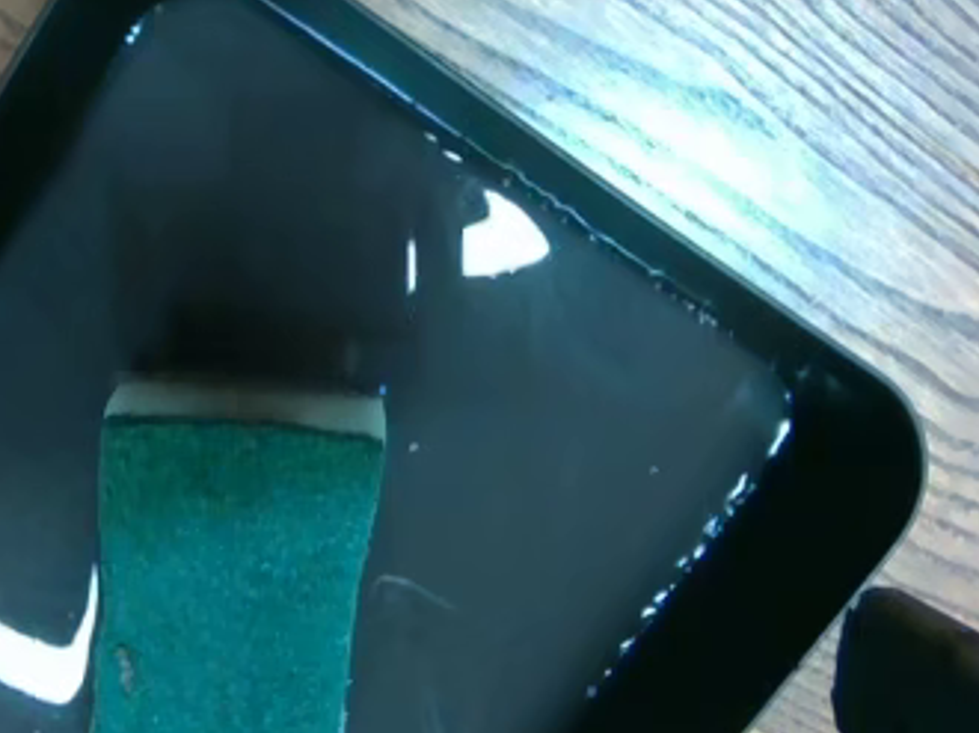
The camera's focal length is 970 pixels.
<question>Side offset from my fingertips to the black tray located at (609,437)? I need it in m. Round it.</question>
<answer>0.06 m to the right, more or less.</answer>
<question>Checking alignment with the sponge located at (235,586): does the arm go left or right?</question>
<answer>Should be left.</answer>
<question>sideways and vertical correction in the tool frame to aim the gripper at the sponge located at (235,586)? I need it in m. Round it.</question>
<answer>Shift 0.03 m to the left and 0.06 m down.</answer>
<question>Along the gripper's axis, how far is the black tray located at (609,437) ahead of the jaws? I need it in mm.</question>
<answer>114 mm or so.</answer>
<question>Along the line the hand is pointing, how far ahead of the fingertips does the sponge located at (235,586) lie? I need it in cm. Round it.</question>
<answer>The sponge located at (235,586) is 7 cm ahead.</answer>
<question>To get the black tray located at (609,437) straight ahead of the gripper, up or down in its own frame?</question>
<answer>It's down in the gripper's frame.</answer>
